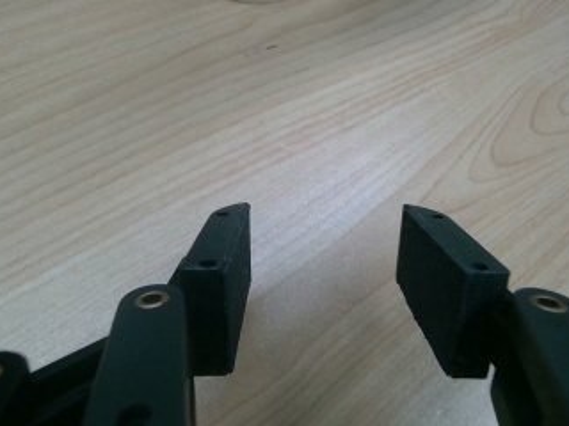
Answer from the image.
- range to the spot at pixel (x=136, y=244): 0.13 meters.
- distance camera to the spot at pixel (x=374, y=38): 0.20 meters.
- proximity winner the spot at pixel (x=80, y=311) vs the spot at pixel (x=463, y=288): The spot at pixel (x=463, y=288).
- the spot at pixel (x=351, y=300) depth from viewpoint: 0.12 meters.
- the spot at pixel (x=233, y=402) / the spot at pixel (x=374, y=38) distance: 0.18 meters.
- the spot at pixel (x=233, y=402) or the spot at pixel (x=454, y=91) in front: The spot at pixel (x=233, y=402).
- range the spot at pixel (x=136, y=244) to the spot at pixel (x=454, y=91): 0.15 meters.
